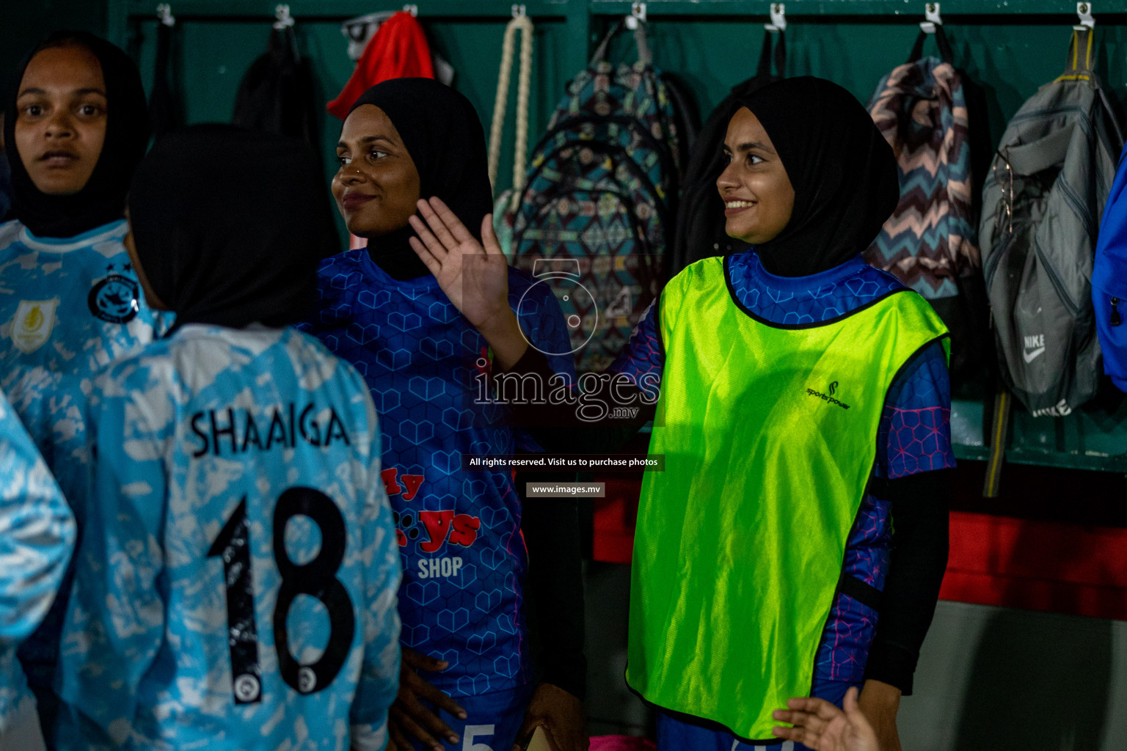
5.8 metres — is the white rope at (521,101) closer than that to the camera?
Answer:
yes
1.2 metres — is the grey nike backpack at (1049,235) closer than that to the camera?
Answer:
no
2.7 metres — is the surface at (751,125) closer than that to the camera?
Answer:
yes
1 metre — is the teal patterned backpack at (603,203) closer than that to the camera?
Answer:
no
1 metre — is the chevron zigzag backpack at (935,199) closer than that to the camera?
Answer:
no
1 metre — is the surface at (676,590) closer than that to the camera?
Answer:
no
